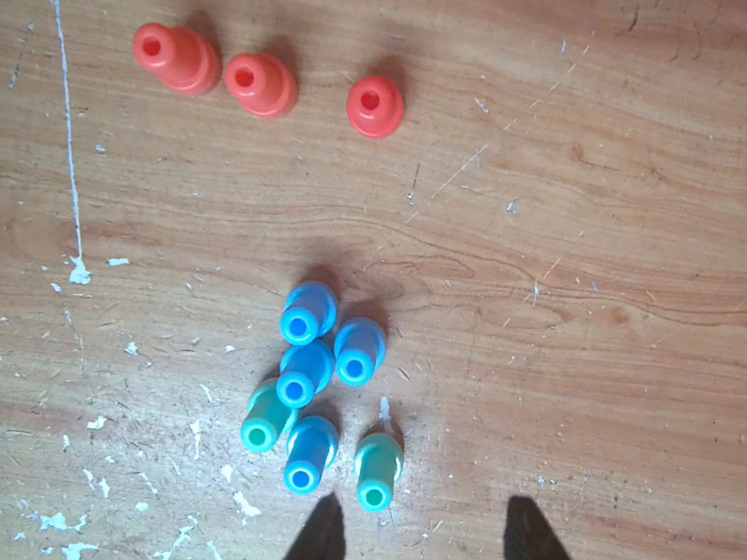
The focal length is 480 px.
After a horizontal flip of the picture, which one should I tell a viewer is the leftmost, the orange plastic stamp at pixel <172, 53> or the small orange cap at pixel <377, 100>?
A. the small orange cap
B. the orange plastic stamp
A
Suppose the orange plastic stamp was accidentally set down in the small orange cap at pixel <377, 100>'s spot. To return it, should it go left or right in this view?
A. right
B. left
B
